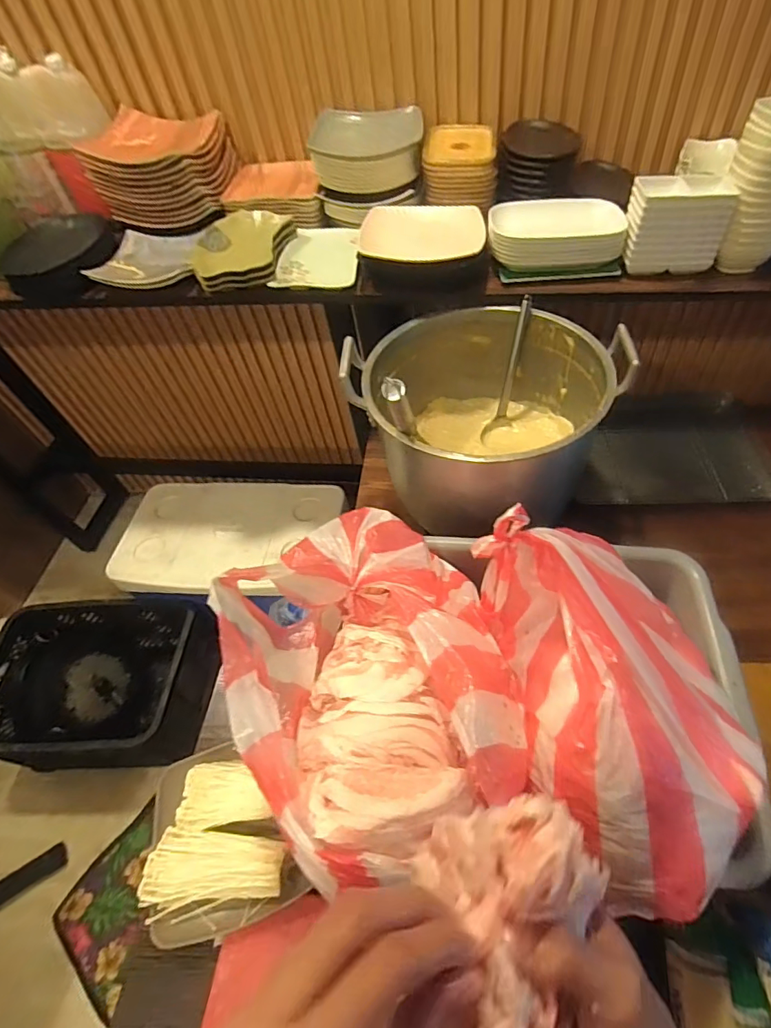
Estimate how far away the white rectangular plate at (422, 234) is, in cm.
83.6
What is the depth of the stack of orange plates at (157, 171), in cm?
96.2
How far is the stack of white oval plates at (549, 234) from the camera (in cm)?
84.8
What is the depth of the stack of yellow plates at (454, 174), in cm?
92.5
